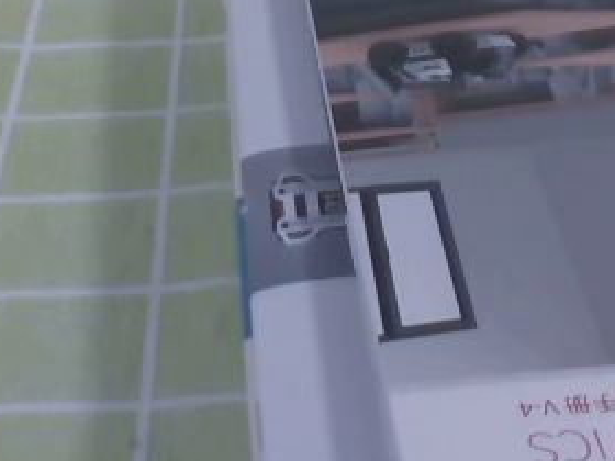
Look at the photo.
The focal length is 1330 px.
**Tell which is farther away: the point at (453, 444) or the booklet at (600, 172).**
The booklet at (600, 172).

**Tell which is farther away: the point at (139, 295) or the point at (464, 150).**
The point at (139, 295).

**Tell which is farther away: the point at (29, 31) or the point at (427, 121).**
The point at (29, 31).

